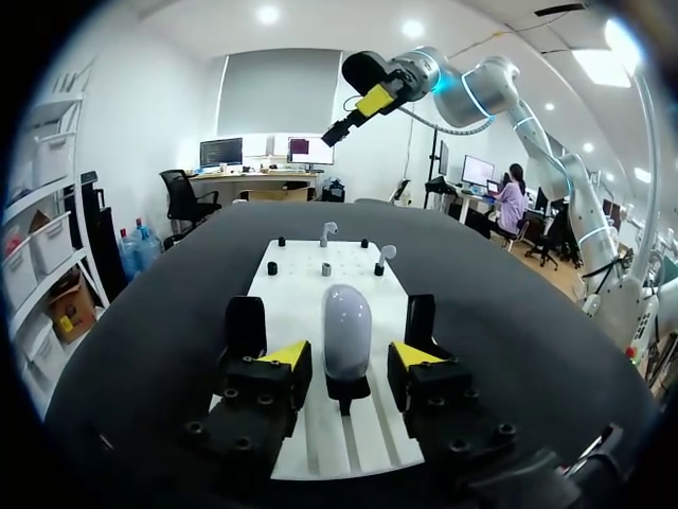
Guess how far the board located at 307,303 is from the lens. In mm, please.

~198mm

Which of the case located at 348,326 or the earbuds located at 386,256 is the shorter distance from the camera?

the case

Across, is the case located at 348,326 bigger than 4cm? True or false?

false

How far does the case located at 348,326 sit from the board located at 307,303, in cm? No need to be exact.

~11cm

